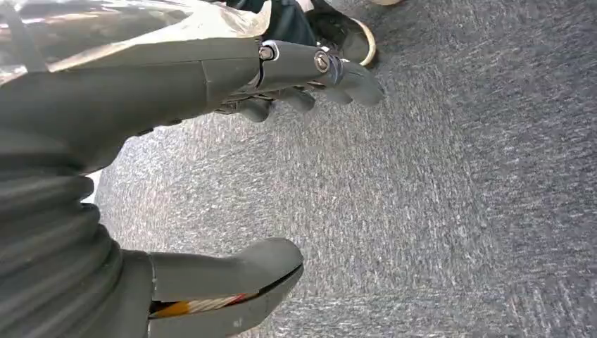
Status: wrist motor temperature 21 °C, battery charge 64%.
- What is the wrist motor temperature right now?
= The wrist motor temperature is 21 °C.
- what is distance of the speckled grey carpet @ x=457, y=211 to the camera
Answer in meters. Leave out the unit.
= 0.606
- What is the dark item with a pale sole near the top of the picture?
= It is a shoe.
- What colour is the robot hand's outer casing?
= Dark grey
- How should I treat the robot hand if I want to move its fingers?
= Move them gently and only with the power off, without forcing the joints.
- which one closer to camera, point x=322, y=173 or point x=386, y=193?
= point x=386, y=193
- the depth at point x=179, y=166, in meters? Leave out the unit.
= 1.167
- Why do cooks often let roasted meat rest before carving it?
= Resting lets the juices settle back through the meat, so less runs out when it is cut.
